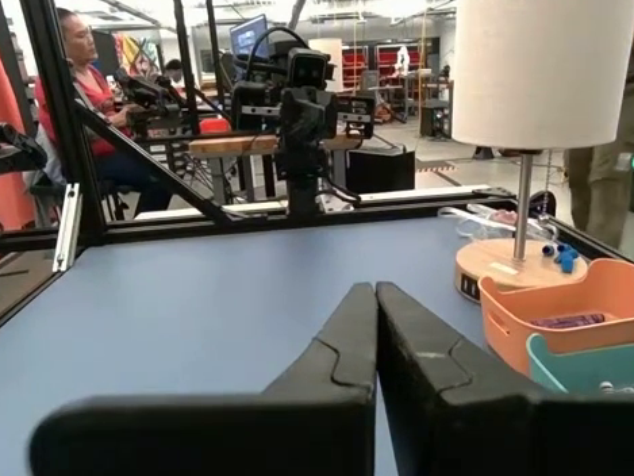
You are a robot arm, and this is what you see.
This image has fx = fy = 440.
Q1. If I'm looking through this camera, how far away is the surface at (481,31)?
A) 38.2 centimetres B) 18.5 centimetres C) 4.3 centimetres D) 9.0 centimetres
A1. A

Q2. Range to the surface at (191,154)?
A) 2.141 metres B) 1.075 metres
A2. A

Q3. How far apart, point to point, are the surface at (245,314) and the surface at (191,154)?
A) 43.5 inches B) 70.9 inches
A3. B

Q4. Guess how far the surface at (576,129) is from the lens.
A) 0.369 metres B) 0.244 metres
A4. A

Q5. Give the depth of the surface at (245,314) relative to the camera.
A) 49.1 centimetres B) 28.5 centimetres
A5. A

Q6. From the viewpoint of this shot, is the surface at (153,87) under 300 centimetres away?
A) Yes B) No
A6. A

